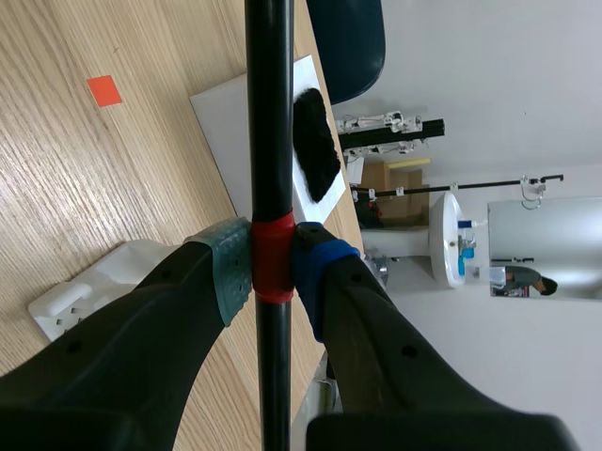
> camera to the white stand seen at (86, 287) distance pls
218 mm
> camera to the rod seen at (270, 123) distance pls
99 mm
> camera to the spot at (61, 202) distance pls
229 mm
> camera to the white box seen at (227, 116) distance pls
321 mm
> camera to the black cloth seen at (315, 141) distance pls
356 mm
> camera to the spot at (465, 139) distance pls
2111 mm
